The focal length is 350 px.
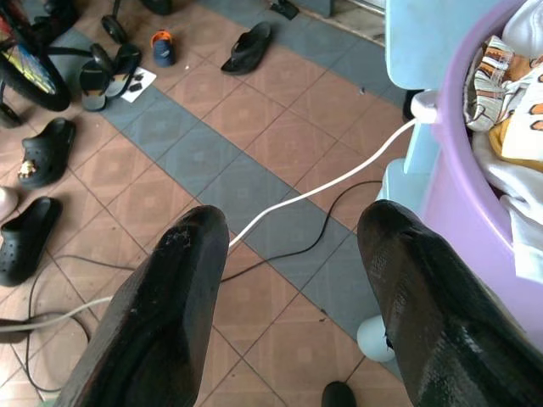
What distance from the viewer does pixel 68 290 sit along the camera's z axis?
0.926 m

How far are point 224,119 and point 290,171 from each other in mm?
279

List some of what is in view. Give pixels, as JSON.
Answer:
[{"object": "basket", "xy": [450, 195]}]

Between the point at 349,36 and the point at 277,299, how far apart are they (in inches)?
33.27

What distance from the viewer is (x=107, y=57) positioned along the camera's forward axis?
1156mm

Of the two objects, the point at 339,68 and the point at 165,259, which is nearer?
the point at 165,259

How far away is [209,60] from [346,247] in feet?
2.528

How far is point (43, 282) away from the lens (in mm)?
947

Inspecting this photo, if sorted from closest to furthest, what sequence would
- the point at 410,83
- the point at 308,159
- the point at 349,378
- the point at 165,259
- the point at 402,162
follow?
the point at 165,259 < the point at 410,83 < the point at 402,162 < the point at 349,378 < the point at 308,159

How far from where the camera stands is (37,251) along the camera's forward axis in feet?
3.183

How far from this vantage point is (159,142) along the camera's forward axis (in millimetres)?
1055

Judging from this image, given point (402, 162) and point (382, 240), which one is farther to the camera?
point (402, 162)

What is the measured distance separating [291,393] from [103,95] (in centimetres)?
106.3

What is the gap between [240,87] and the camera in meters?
1.086

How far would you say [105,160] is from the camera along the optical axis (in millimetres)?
1062

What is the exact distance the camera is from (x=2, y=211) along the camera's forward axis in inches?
40.78

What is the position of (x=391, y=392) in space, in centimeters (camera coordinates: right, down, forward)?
(24.9, 39.8, 71.7)

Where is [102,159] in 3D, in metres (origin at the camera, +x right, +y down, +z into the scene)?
(-0.532, -0.134, 1.065)
